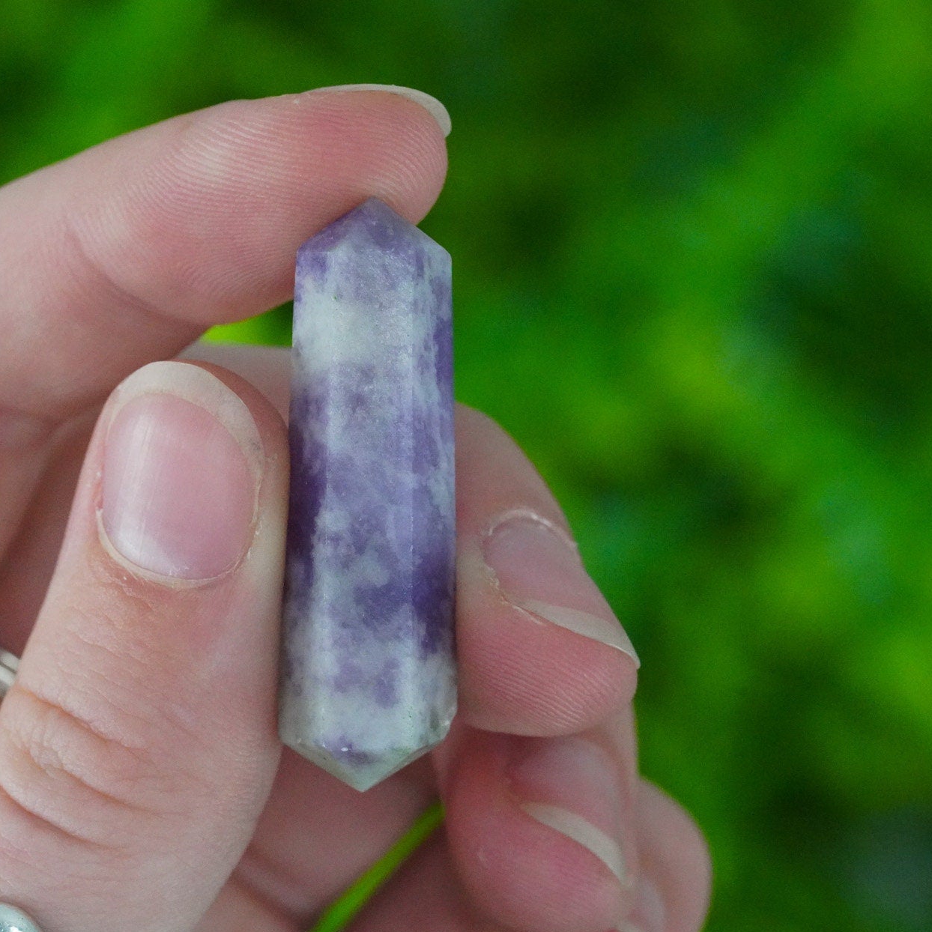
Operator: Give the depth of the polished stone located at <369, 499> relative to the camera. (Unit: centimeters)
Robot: 13.0
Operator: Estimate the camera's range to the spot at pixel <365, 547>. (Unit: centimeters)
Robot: 13.0
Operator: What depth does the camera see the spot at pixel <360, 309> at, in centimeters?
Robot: 13.1
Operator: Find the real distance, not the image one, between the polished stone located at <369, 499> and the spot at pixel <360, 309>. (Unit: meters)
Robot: 0.013
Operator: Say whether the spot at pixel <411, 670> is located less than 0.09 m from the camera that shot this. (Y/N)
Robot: N
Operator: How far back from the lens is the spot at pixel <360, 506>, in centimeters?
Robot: 13.0
